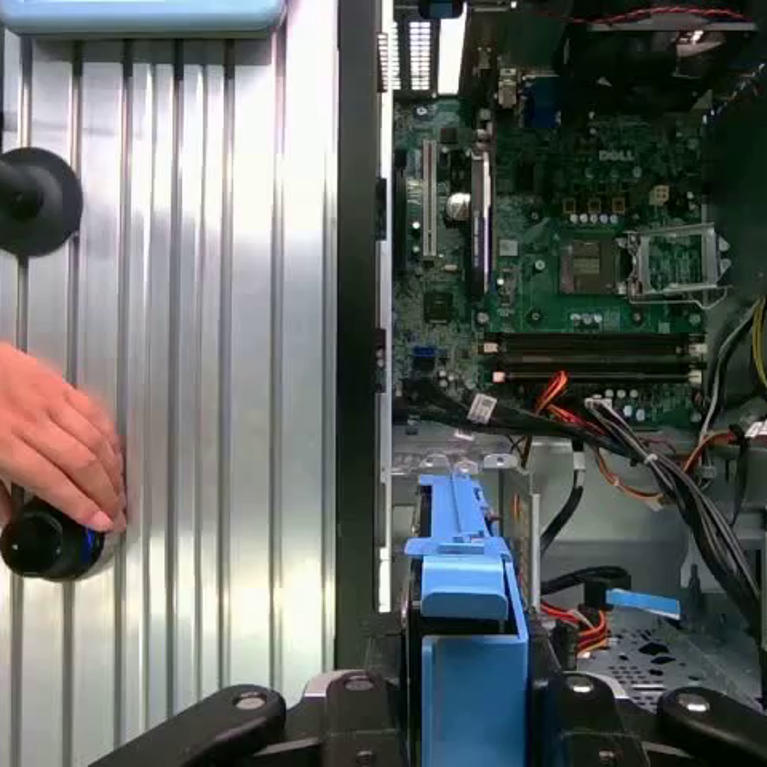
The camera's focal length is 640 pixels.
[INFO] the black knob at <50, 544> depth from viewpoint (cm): 43.0
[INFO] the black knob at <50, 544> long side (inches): 2.6
